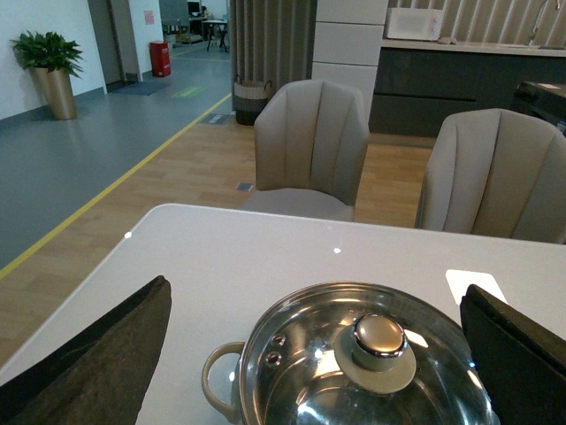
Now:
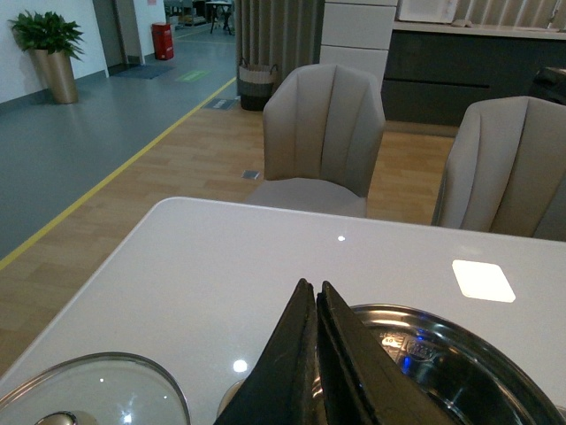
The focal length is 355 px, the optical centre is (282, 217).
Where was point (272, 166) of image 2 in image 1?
[263, 177]
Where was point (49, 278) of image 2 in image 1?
[46, 288]
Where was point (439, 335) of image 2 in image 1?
moved
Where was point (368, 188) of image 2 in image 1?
[355, 197]
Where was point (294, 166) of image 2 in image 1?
[284, 176]
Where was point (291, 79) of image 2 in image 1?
[280, 94]
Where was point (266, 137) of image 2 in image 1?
[257, 149]
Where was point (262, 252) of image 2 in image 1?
[248, 253]
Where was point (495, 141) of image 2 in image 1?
[471, 150]
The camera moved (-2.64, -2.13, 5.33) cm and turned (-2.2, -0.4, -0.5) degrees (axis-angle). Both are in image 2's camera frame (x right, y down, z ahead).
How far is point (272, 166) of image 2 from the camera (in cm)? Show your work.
Same point in image 1: (263, 177)
Lens distortion: small
With the camera's turn undone = (263, 177) rotated by (2.2, 0.4, 0.5) degrees = (266, 163)
Parallax in x = 266 - 272 = -6 px, too small to triangulate
Estimated depth ≈ 145.4 cm
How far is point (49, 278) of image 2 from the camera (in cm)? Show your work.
Same point in image 1: (46, 288)
Lens distortion: small
With the camera's turn undone = (46, 288) rotated by (2.2, 0.4, 0.5) degrees = (51, 272)
Parallax in y = 272 - 278 = -6 px, too small to triangulate
Estimated depth ≈ 162.0 cm
